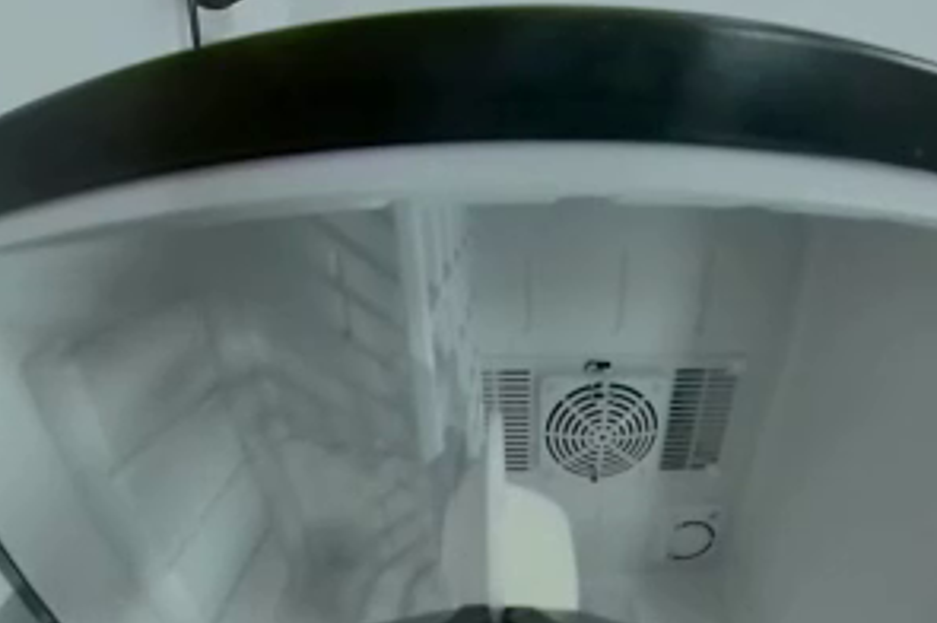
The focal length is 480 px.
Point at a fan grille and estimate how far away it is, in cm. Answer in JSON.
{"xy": [601, 427], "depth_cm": 32.8}
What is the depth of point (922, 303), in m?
0.186
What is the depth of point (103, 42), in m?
0.201
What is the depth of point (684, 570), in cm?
40.3
